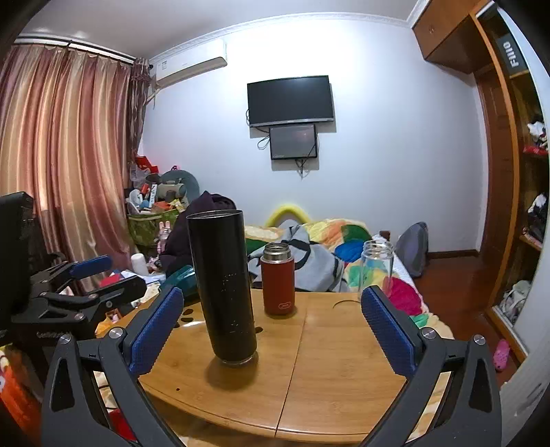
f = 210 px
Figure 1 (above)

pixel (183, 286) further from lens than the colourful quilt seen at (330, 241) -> No
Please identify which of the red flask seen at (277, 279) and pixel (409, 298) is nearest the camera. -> That's the red flask seen at (277, 279).
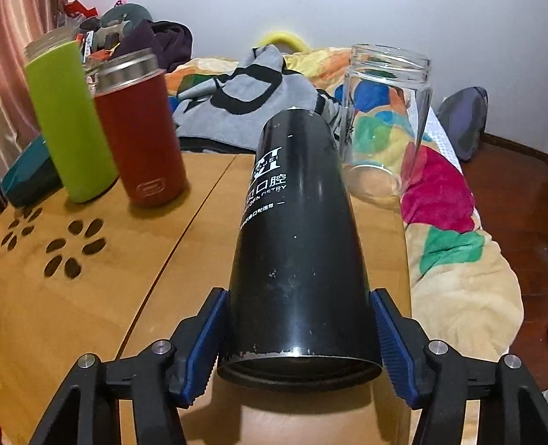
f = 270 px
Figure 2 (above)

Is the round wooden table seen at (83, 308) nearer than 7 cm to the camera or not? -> No
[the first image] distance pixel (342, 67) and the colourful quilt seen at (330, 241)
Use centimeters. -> ~163.0 cm
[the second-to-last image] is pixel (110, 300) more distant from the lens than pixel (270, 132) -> No
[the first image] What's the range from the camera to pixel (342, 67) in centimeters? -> Around 144.2 cm.
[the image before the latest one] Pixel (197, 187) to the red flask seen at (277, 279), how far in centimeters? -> Somewhere around 183.0 cm.
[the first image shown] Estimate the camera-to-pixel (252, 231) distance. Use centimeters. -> That's 111.9 cm.
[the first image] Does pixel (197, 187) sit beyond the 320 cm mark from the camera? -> No
